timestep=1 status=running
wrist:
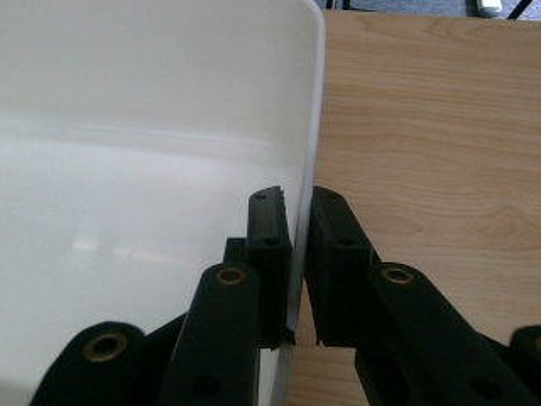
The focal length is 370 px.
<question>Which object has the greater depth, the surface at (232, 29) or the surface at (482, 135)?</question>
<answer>surface at (482, 135)</answer>
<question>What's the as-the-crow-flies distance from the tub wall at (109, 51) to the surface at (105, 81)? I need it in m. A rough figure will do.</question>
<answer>0.02</answer>
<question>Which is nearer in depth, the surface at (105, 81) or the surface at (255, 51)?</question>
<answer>surface at (255, 51)</answer>
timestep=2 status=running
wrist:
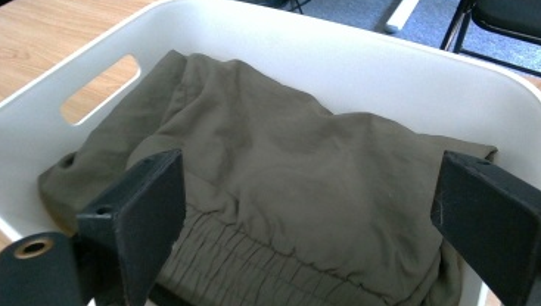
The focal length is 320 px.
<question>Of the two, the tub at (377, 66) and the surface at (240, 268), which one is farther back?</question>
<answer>tub at (377, 66)</answer>
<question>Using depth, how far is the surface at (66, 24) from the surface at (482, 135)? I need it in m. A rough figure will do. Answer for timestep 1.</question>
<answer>0.24</answer>
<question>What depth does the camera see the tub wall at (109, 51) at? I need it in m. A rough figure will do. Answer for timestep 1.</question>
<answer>0.19</answer>
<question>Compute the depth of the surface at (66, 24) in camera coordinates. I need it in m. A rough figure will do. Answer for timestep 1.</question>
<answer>0.19</answer>
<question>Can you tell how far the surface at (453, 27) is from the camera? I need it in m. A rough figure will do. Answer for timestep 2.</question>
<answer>0.81</answer>
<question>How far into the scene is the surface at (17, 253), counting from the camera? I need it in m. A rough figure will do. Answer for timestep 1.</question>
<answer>0.19</answer>
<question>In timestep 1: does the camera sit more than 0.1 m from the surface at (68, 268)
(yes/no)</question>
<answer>Yes.</answer>
